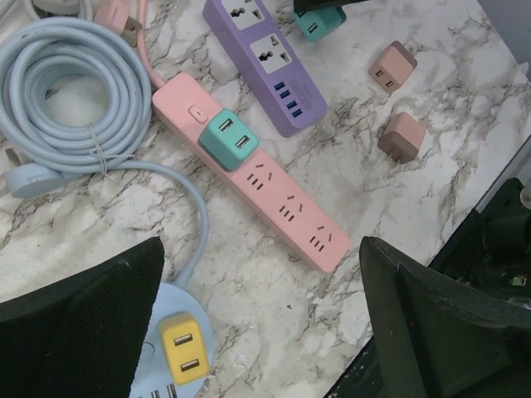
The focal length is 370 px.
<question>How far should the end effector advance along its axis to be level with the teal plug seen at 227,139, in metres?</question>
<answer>About 0.137 metres, forward only.</answer>
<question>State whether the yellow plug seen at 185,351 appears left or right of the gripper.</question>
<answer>Looks like left.</answer>
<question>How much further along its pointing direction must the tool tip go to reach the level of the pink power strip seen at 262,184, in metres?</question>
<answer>That'd be 0.146 metres.</answer>
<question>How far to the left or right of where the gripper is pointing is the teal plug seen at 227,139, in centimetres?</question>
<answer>Close to 3.2 centimetres left.</answer>
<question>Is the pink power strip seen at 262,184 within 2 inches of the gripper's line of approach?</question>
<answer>No.</answer>
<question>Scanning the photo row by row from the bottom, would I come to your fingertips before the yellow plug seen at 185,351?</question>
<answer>No.</answer>
